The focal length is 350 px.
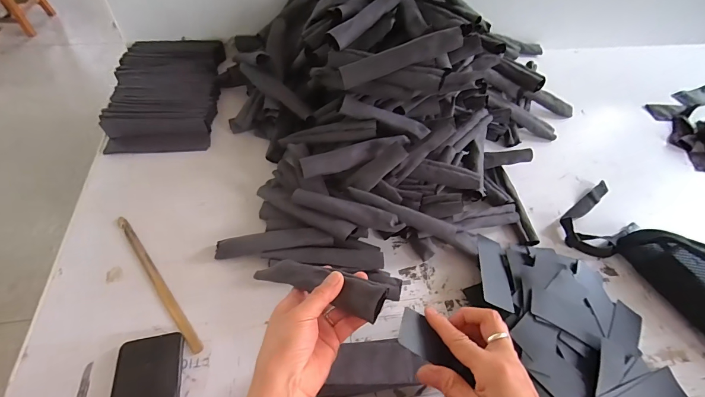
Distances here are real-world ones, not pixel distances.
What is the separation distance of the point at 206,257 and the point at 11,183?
1.881 metres

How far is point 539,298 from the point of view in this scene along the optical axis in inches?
19.36

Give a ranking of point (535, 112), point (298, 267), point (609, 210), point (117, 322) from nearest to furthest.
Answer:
point (298, 267) < point (117, 322) < point (609, 210) < point (535, 112)

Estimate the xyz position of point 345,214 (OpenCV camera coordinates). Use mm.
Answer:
(-10, 24, 524)

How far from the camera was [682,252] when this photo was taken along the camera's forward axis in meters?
0.543

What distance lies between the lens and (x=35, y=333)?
0.465m

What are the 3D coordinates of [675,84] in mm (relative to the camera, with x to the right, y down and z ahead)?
(869, -306, 937)

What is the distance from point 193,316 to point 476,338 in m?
0.380

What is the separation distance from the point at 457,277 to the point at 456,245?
2.01 inches

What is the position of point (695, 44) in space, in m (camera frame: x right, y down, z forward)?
(1.010, -0.451, 1.022)

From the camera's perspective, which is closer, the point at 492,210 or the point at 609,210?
the point at 492,210

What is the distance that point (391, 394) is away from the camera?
0.458 metres

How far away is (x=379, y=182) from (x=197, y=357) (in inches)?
14.18

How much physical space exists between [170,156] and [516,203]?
653mm

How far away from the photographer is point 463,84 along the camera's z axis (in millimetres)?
604

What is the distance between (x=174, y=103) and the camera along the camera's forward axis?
706 mm

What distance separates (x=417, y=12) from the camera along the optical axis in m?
0.612

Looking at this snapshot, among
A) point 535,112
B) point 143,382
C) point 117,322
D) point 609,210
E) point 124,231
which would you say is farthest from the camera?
point 535,112

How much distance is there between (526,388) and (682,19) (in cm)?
127.8

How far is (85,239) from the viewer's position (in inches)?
21.51

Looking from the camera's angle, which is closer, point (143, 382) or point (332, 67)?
point (143, 382)

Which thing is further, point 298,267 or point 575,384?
point 575,384

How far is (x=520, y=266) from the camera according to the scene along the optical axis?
540 mm
